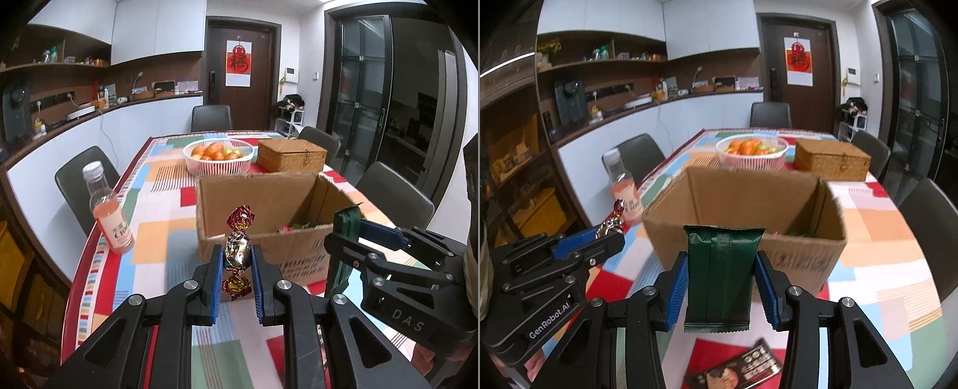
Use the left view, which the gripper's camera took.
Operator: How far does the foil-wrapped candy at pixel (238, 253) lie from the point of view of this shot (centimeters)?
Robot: Roughly 11.3 cm from the viewpoint.
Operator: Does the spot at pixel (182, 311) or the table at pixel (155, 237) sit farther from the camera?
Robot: That's the table at pixel (155, 237).
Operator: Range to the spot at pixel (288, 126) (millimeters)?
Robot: Around 2124 mm.
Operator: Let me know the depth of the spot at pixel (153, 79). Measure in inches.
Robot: 63.7 in from the camera.
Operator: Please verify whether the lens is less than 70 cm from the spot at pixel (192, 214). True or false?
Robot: true
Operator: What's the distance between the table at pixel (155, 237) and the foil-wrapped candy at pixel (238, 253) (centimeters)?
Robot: Around 33.0 cm.
